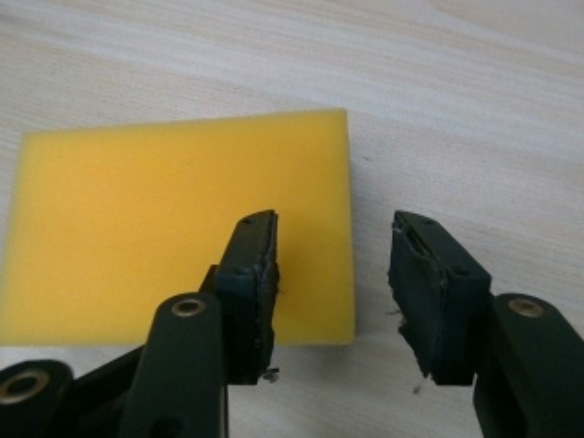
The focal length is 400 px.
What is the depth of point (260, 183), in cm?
12.2
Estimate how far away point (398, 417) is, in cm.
12.7
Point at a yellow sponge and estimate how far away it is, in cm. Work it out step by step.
Pixel: (135, 196)
Opposite edges: (10, 227), (349, 227)
Apparent span = 349 - 10 = 339 px
Physical span ≈ 10.9 cm
Depth = focal length × physical span / apparent span = 400 × 10.9 / 339 = 12.9 cm
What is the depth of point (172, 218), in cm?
12.2
